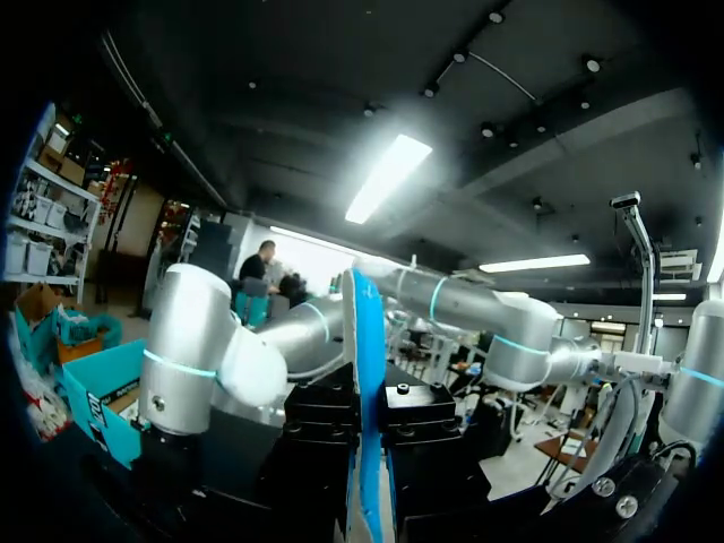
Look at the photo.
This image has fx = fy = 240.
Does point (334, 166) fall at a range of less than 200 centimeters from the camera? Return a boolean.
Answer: false
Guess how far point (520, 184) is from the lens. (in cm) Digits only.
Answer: 238.4
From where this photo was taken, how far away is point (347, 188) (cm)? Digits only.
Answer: 368.2
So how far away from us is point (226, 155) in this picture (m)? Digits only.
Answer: 3.235
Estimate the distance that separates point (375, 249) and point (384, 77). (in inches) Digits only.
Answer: 146.5
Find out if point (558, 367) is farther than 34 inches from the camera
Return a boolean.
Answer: false
